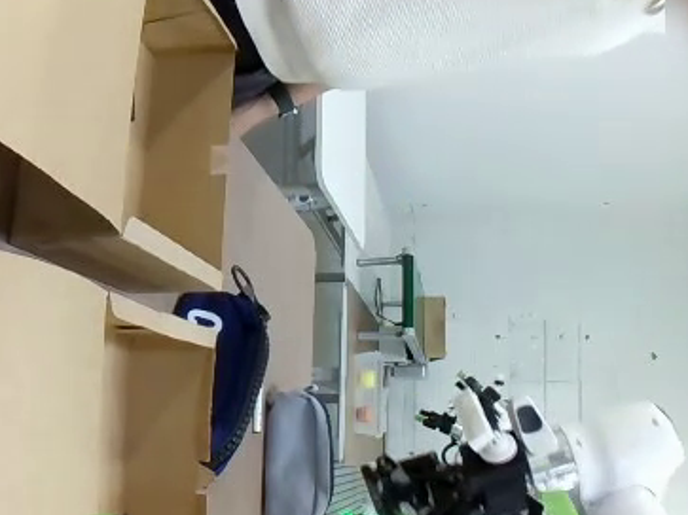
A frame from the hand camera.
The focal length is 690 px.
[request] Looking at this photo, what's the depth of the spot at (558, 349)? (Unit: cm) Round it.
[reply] 347
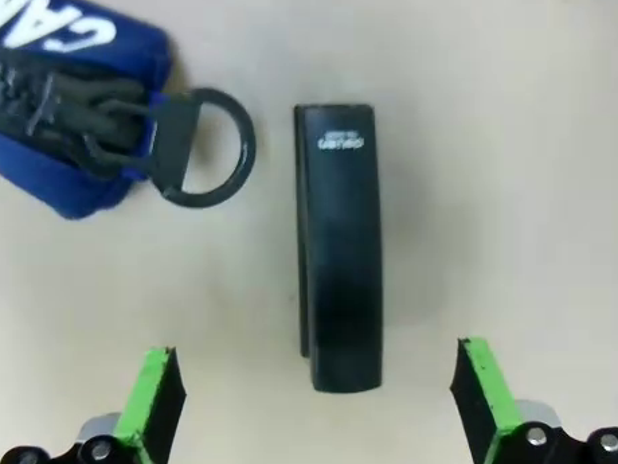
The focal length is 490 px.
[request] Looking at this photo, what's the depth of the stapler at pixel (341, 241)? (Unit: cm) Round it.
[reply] 18
